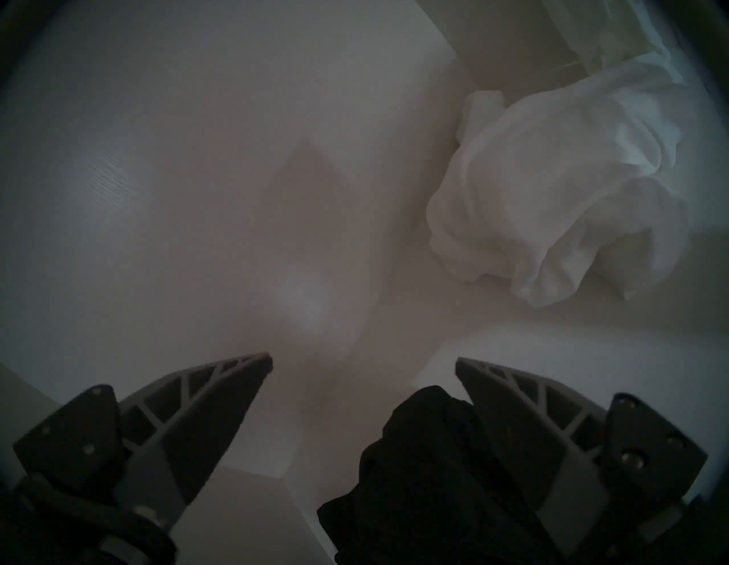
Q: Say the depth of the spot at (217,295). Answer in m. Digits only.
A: 0.354
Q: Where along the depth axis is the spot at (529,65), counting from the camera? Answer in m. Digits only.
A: 0.524
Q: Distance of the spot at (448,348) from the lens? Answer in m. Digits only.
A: 0.350
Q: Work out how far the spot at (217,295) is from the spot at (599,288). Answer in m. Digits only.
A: 0.447
